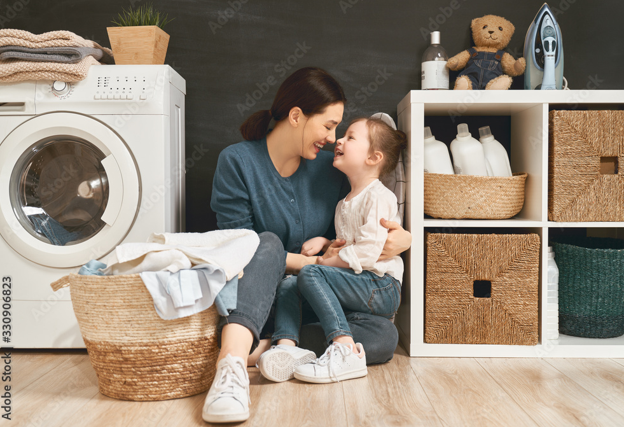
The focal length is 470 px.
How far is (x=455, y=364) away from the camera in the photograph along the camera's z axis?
1.43 m

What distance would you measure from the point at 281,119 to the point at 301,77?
15 centimetres

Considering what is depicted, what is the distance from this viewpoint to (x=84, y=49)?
5.05 feet

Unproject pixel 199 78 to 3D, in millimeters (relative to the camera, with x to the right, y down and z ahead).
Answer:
(-447, -536, 1877)

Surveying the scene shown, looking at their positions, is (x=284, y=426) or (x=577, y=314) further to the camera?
(x=577, y=314)

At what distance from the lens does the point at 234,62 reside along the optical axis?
1.88 m

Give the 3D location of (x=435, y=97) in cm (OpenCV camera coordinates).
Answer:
(39, -37, 150)

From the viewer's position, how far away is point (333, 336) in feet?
4.30

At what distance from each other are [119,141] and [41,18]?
2.62ft

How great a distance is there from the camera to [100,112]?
151 cm

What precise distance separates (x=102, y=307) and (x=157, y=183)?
0.53 meters

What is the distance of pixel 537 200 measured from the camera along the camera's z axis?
1530 millimetres

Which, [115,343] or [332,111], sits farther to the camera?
[332,111]

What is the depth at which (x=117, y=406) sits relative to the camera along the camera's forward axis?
3.64 ft

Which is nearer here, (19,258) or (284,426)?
(284,426)

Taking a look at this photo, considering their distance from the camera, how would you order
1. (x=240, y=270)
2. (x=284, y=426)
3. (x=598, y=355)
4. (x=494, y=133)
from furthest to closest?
1. (x=494, y=133)
2. (x=598, y=355)
3. (x=240, y=270)
4. (x=284, y=426)

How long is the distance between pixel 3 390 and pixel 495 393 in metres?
1.25

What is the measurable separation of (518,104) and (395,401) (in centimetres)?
102

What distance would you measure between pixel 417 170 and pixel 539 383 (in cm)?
69

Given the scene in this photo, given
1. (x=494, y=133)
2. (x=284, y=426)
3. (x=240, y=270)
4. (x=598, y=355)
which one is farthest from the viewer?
(x=494, y=133)

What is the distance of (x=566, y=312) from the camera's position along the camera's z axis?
156 centimetres

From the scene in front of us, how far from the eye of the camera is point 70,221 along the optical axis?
1567 mm

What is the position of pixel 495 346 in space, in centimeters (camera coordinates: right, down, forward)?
(58, 42, 150)
